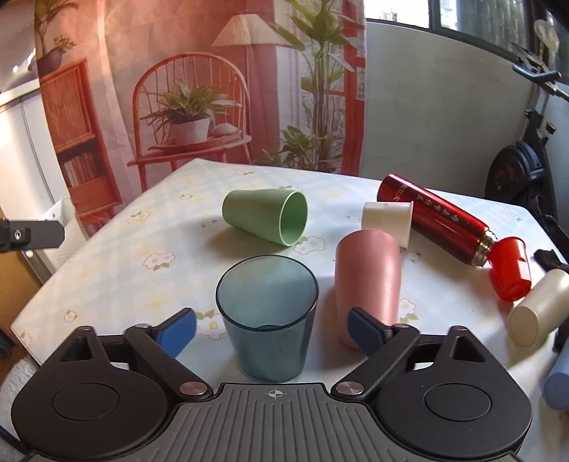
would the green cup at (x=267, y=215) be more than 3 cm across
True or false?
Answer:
true
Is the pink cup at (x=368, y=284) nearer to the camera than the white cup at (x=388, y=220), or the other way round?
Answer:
the pink cup
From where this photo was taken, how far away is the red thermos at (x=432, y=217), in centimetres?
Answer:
31.7 cm
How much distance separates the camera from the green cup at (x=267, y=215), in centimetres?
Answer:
31.6 cm
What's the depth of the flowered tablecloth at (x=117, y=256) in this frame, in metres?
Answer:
0.349 m
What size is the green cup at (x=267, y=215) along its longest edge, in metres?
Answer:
0.117 m
